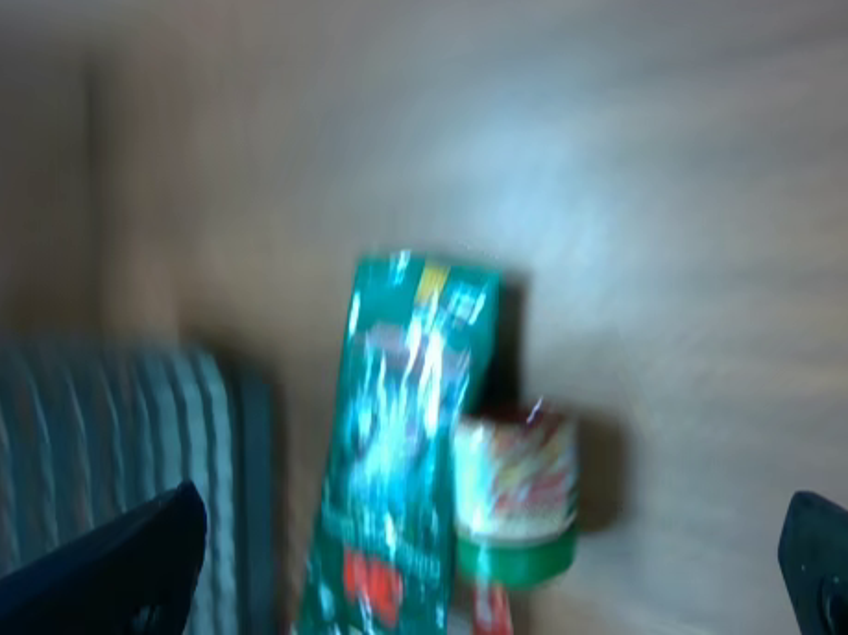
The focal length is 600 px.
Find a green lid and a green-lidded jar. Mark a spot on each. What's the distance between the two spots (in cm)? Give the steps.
Green lid: pixel (508, 567), depth ~ 30.8 cm
Green-lidded jar: pixel (518, 440), depth ~ 30.3 cm
Offset across the image ~ 6.7 cm
Depth offset = 30.8 - 30.3 = 0.5 cm
Straight-line distance = sqrt(offset across the image**2 + depth offset**2) = sqrt(6.7**2 + 0.5**2) = 6.7 cm
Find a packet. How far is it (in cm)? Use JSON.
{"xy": [418, 340], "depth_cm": 38.1}
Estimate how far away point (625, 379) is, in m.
0.33
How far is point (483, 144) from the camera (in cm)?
38.0
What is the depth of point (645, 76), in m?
0.31
